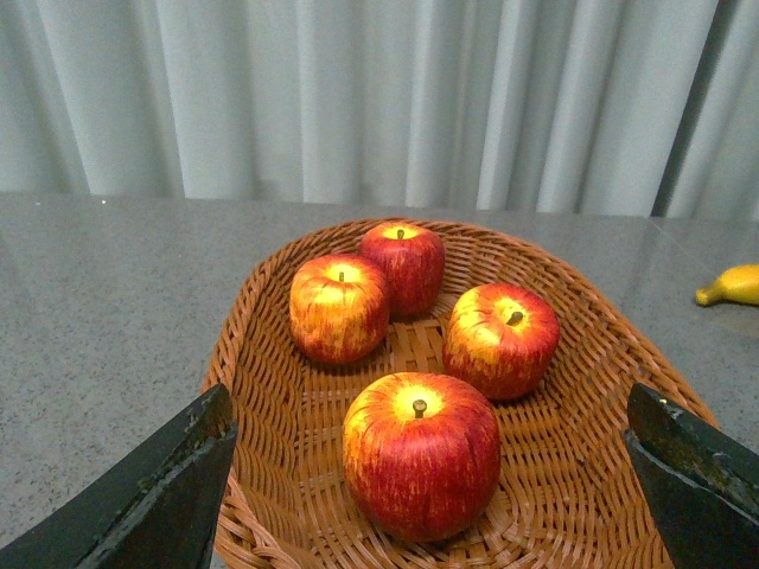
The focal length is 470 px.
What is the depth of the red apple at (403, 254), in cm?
37.0
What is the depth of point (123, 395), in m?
0.32
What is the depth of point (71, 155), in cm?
67.6
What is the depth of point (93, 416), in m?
0.30
